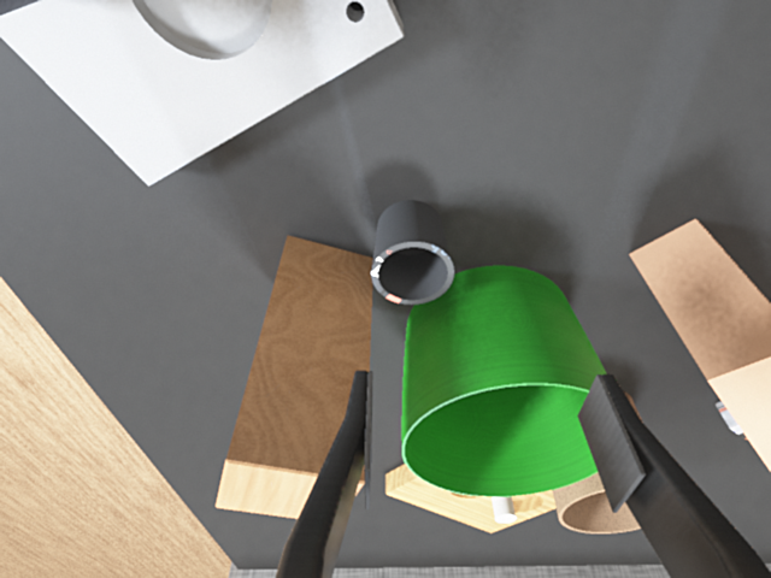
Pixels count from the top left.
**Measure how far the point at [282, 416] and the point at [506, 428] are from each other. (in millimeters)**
about 187 mm

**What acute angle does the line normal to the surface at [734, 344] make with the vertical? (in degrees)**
about 90 deg

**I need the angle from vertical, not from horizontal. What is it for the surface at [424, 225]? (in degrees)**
about 3 deg

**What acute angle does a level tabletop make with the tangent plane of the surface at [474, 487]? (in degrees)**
about 89 deg

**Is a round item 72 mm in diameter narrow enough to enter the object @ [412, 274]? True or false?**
false

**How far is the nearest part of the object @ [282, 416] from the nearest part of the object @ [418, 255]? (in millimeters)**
about 9 mm

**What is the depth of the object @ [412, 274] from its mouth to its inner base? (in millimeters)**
about 35 mm

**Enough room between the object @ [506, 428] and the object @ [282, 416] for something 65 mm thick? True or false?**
false

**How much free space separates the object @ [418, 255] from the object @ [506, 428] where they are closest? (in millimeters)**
about 20 mm

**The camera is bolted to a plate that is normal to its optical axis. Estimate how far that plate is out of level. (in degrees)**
about 42 deg

